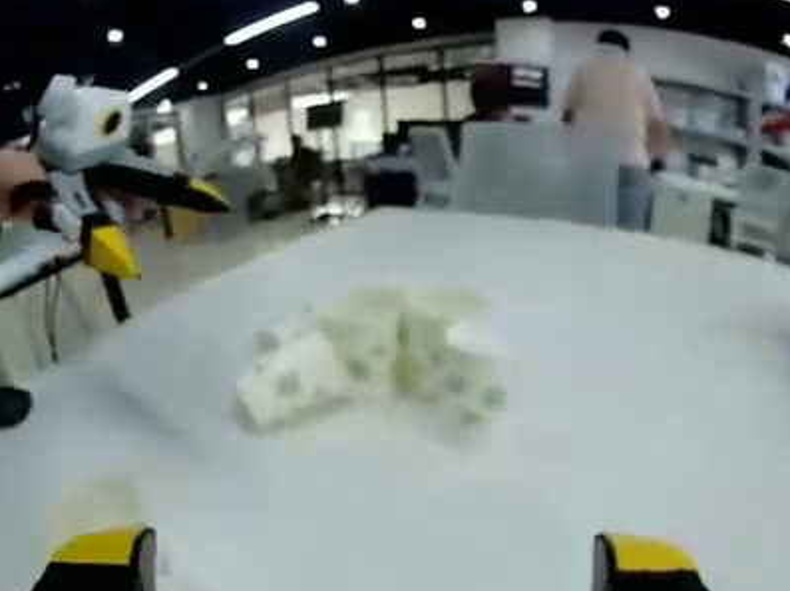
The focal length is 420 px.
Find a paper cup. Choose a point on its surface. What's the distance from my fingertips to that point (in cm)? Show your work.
Where the fingertips would meet: pixel (404, 523), depth ≈ 12.8 cm
Paper cup: pixel (297, 379), depth ≈ 32.5 cm
Ahead = object depth − fingertip depth = 32.5 − 12.8 = 19.7 cm
Right of the fingertips ≈ -6.7 cm
Down from the fingertips ≈ -3.4 cm
Straight-line distance = √(ahead² + right² + down²) = √(19.7² + (-6.7)² + (-3.4)²) = 21.1 cm
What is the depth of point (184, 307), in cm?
64.5
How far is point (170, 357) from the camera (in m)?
0.489
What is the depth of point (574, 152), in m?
0.904
